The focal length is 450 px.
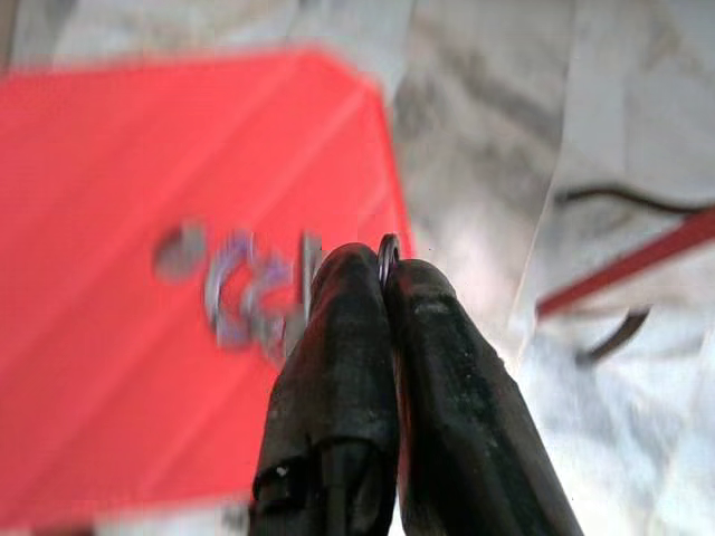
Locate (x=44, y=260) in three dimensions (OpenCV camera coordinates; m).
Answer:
(-0.161, -0.003, 0.230)

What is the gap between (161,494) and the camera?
0.669ft

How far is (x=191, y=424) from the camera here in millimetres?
211

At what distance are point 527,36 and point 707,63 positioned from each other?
34.9cm

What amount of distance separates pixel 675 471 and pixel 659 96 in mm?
648

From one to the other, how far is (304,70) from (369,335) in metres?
0.251

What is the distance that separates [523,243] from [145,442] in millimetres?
655

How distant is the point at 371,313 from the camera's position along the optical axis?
0.066 meters

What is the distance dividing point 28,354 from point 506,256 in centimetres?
65.1

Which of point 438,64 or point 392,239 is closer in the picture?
point 392,239

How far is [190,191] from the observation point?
0.245 meters

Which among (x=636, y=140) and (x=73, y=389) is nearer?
(x=73, y=389)

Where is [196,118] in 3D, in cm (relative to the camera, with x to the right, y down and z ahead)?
(-9.3, -8.5, 25.9)

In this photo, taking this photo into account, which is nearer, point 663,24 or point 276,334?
point 276,334

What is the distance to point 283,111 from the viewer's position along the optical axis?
0.264 meters

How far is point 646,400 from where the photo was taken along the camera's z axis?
2.235ft

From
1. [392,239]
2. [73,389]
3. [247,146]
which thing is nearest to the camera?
[392,239]

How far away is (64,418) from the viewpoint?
21.0 cm

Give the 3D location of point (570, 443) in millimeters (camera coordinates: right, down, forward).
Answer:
(312, 260, 657)

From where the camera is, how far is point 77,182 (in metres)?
0.243

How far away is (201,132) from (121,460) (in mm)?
175

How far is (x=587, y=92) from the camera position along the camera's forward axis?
0.821 meters

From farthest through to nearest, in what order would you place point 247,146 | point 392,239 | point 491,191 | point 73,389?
1. point 491,191
2. point 247,146
3. point 73,389
4. point 392,239
